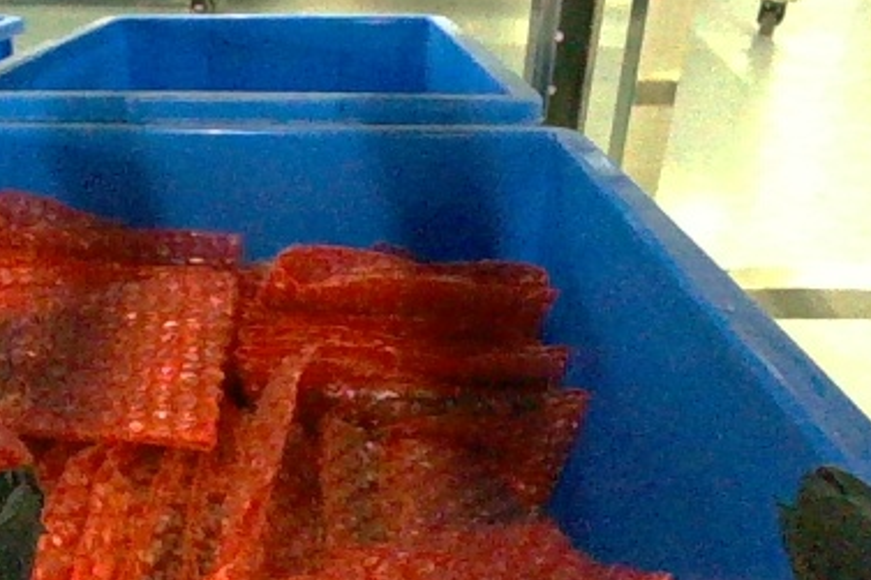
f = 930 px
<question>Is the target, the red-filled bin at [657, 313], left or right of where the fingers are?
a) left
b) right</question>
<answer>b) right</answer>
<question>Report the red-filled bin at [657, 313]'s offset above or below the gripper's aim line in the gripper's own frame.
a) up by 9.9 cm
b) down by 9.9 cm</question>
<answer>b) down by 9.9 cm</answer>
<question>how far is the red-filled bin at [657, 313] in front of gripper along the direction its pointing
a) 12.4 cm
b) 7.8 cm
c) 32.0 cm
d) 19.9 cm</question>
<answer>d) 19.9 cm</answer>
